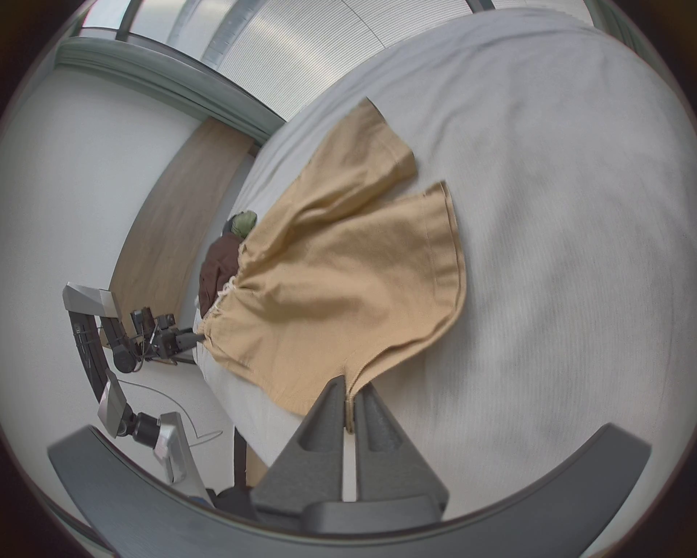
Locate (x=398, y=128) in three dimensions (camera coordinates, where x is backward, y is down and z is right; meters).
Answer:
(-0.230, -0.225, 0.076)

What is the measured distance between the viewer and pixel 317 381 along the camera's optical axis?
17.8 cm

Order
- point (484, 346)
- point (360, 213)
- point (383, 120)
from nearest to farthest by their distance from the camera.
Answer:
point (484, 346) < point (360, 213) < point (383, 120)

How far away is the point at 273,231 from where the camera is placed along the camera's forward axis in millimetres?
276

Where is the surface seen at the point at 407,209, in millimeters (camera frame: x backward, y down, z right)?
(-149, -59, 51)

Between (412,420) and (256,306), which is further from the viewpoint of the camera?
(256,306)

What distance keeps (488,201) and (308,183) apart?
23.8 cm

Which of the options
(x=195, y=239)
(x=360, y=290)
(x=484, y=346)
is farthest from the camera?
(x=195, y=239)

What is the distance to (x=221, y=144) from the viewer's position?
3.061 ft

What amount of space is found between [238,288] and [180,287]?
0.746 metres

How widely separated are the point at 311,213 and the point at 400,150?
0.450ft

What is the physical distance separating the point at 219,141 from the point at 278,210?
1.265m

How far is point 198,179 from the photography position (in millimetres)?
838

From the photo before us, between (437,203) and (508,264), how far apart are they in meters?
0.071

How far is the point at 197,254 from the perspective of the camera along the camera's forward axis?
830mm

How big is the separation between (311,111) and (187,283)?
100.5 cm

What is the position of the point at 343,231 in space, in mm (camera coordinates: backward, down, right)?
(-195, -51, -5)

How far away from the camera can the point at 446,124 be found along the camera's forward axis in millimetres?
174

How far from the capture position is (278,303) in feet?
0.760

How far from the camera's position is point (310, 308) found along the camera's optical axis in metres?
0.206

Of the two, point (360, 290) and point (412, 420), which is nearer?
point (412, 420)

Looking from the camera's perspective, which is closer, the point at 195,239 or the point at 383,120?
the point at 383,120

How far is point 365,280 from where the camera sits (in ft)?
0.581
